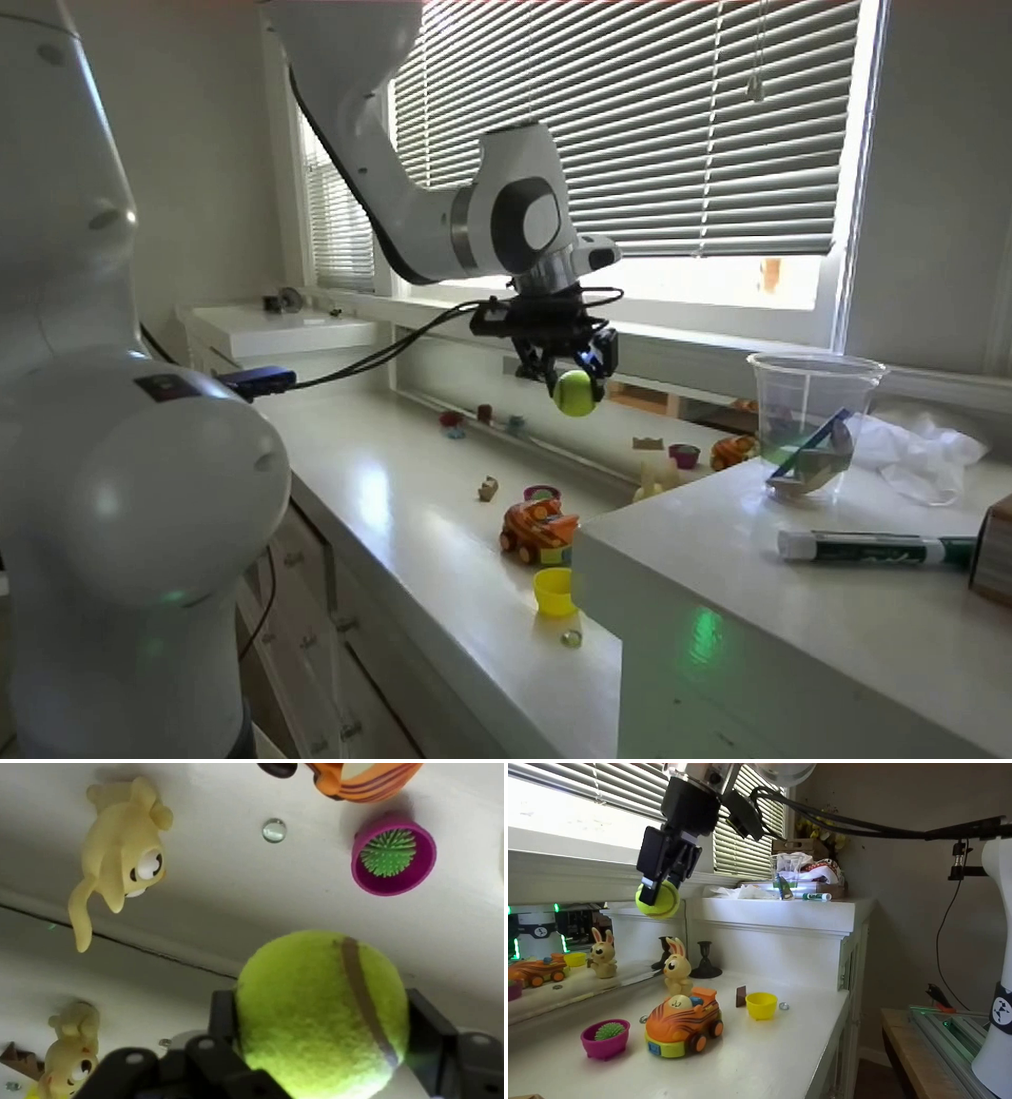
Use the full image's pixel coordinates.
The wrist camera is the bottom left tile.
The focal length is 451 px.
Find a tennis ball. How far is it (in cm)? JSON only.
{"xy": [312, 1032], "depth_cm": 13.1}
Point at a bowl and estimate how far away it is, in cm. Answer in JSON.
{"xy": [401, 884], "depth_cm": 34.4}
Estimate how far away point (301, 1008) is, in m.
0.133
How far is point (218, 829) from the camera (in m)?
0.356
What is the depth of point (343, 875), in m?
0.380
